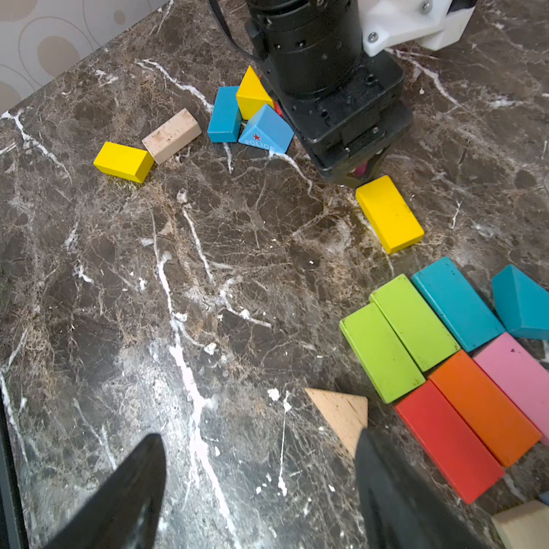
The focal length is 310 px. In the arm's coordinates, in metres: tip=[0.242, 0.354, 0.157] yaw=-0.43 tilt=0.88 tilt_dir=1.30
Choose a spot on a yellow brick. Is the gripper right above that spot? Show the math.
Yellow brick: at (388, 212)
Spot straight below the gripper: (300, 427)
Offset right in the picture ≈ 0.078 m
Offset up in the picture ≈ 0.150 m
Picture right, in the arm's axes = (cos(yaw), sin(yaw)) = (cos(-0.43), sin(-0.43)) = (0.909, -0.417)
Picture up, in the arm's axes = (-sin(yaw), cos(yaw)) = (0.417, 0.909)
Move = offset right × picture right + offset up × picture up = 0.078 × (0.909, -0.417) + 0.150 × (0.417, 0.909) = (0.133, 0.104) m
Goal = tip + move = (0.242, 0.354) + (0.133, 0.104) = (0.375, 0.458) m
Distance to move = √(0.133² + 0.104²) = 0.169 m
Lined up (within 0.02 m)? 0.169 ≥ 0.02, so no
